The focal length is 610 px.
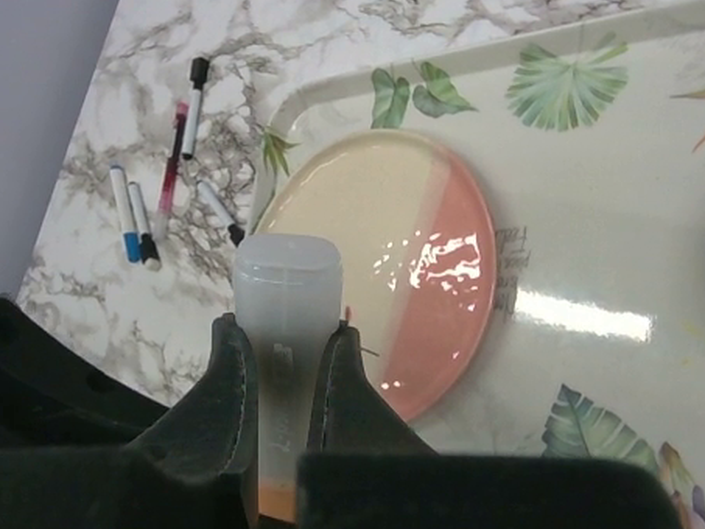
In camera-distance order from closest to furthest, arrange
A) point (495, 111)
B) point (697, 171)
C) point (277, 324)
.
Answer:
point (277, 324) → point (697, 171) → point (495, 111)

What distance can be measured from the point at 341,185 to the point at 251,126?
0.14m

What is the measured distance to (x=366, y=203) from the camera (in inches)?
16.91

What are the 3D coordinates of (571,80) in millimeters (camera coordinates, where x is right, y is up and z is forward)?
(133, 112, 374)

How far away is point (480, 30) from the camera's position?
42.7cm

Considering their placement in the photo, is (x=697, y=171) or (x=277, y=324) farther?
(x=697, y=171)

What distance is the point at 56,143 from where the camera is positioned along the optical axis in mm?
757

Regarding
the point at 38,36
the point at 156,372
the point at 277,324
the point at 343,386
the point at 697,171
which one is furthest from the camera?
the point at 38,36

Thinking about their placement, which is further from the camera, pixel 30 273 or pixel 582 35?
pixel 30 273

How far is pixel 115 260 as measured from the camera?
620 mm

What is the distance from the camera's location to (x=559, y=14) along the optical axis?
1.295ft

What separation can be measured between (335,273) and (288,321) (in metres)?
0.01

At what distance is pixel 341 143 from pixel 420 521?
16.74 inches

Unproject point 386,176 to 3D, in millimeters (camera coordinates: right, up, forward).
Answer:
(23, 60, 422)

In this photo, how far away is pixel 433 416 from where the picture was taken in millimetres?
376

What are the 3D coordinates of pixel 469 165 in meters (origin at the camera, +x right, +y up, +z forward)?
(0.075, 0.064, 0.399)

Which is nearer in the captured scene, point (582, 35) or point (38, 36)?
point (582, 35)

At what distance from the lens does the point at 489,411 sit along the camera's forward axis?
0.36 metres

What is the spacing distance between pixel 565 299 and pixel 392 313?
10.7 cm

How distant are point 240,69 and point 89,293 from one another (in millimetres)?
284

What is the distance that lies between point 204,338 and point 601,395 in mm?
322

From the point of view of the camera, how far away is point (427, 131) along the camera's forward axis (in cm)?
42.5

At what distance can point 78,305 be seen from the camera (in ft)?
2.11
